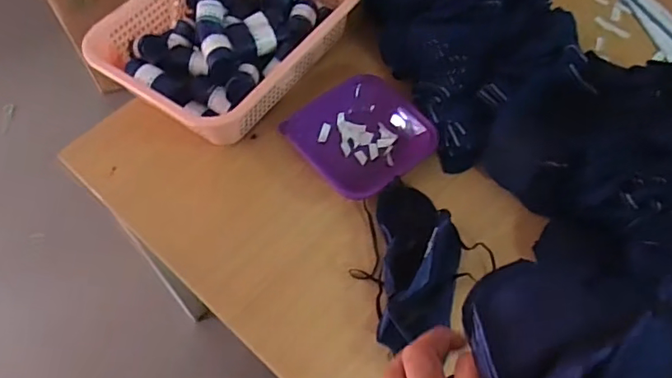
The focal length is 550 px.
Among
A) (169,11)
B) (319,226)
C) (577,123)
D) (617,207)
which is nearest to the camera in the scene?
(617,207)

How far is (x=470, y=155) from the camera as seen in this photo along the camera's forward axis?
30.58 inches

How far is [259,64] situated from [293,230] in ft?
0.852

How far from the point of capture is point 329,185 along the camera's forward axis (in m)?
0.779

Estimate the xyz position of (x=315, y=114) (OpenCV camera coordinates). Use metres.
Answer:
(-0.031, -0.112, 0.829)

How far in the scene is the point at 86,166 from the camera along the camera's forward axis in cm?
81.3

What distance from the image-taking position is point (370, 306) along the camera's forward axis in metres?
0.693

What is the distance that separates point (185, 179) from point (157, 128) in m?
0.101

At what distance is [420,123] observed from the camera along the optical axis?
2.681 feet

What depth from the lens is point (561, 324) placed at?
299 mm

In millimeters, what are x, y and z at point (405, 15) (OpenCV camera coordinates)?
(102, -255, 801)

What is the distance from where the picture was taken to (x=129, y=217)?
0.772 m

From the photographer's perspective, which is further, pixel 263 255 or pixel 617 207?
pixel 263 255

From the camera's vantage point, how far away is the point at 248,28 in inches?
32.62

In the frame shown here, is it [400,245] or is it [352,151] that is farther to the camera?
[352,151]

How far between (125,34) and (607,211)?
73.2 cm

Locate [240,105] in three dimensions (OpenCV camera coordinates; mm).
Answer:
(-133, -118, 766)

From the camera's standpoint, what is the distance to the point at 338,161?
31.72 inches

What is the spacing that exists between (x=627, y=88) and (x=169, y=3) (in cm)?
69.2

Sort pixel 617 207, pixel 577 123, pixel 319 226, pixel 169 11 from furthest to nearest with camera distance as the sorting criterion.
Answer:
pixel 169 11, pixel 319 226, pixel 577 123, pixel 617 207

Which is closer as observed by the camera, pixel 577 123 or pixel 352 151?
pixel 577 123

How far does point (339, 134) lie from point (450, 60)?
0.194m

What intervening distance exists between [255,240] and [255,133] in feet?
0.581
